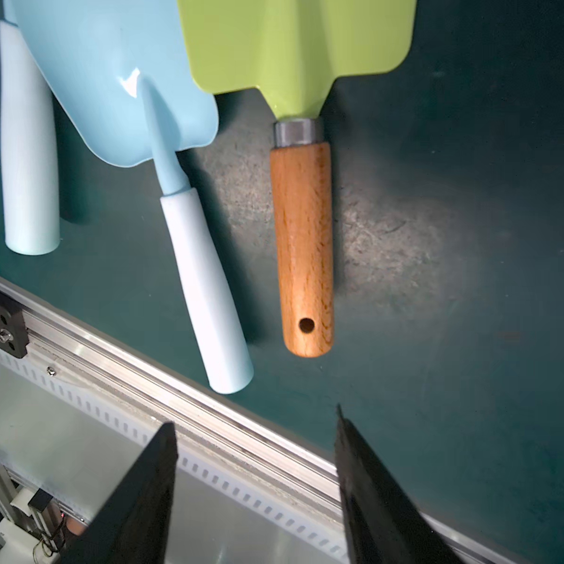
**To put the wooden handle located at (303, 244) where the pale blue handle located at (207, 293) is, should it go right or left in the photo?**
Left.

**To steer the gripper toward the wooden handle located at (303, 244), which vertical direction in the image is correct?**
Up.

